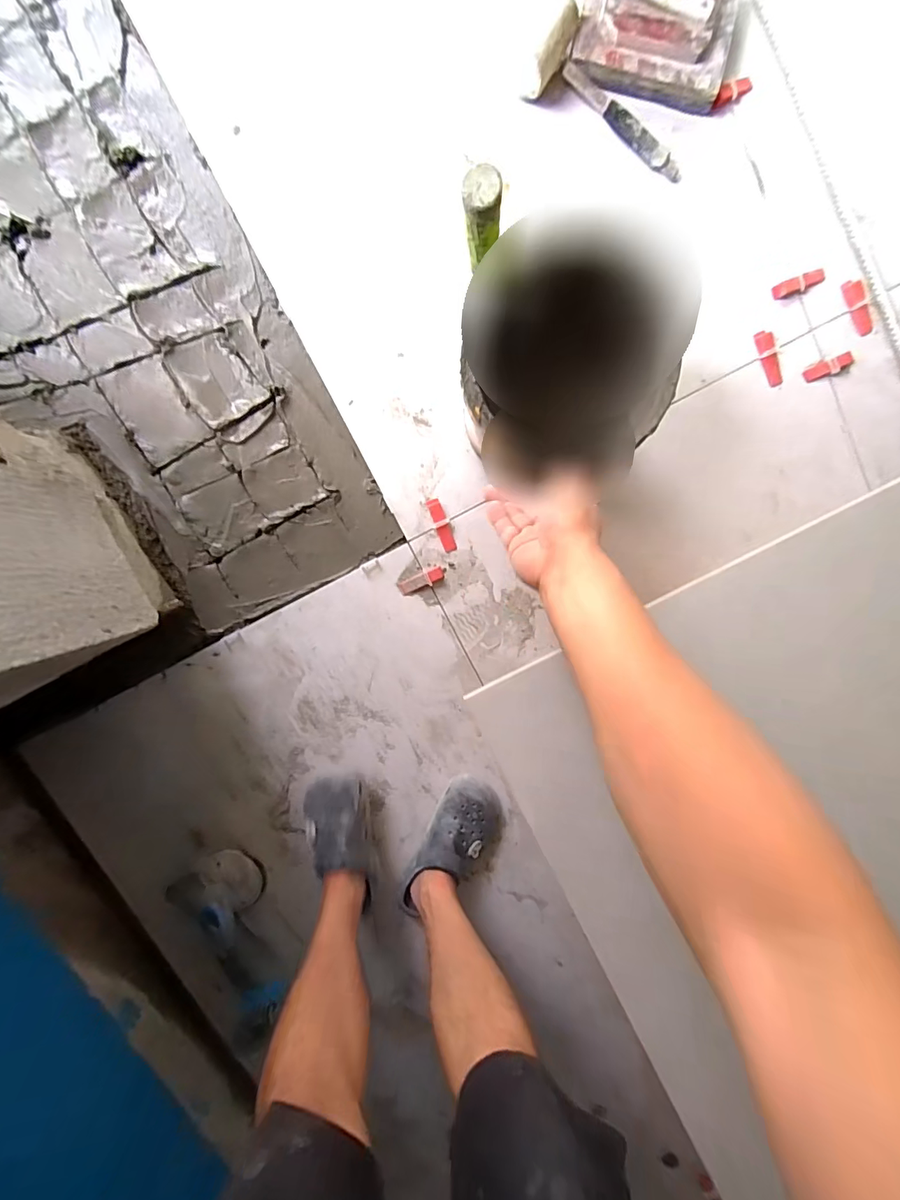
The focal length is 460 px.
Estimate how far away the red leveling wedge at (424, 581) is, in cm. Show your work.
Opposite edges: (397, 588), (445, 572)
True size ≈ 8.4 cm
Size in pixels = sqrt((445 - 397)^2 + (588 - 572)^2) = 51 px
Distance from the camera = focal length * true size / size in pixels = 460 * 8.4 / 51 = 75.8 cm
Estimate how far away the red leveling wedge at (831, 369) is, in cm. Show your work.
Opposite edges: (802, 376), (854, 360)
True size ≈ 8.9 cm
Size in pixels = sqrt((854 - 802)^2 + (376 - 360)^2) = 54 px
Distance from the camera = focal length * true size / size in pixels = 460 * 8.9 / 54 = 75.8 cm
